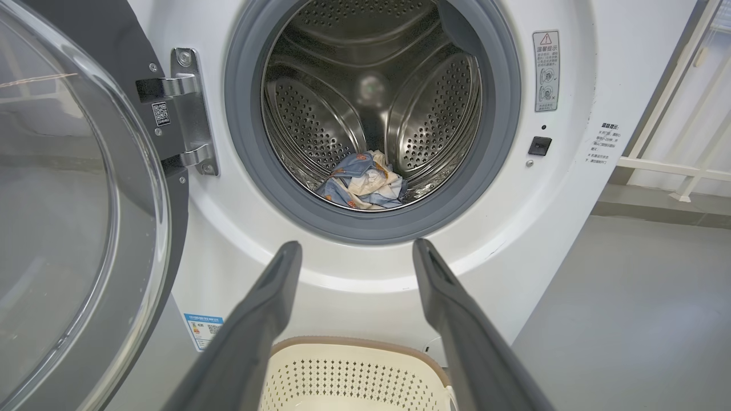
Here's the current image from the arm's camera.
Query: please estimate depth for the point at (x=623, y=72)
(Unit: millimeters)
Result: 251 mm.
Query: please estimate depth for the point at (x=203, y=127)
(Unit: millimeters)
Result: 294 mm.
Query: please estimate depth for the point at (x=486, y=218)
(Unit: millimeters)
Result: 359 mm.
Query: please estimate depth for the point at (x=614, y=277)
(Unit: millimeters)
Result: 811 mm.
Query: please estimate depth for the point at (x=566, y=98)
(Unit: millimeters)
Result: 279 mm.
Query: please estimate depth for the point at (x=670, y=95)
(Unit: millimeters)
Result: 1012 mm.
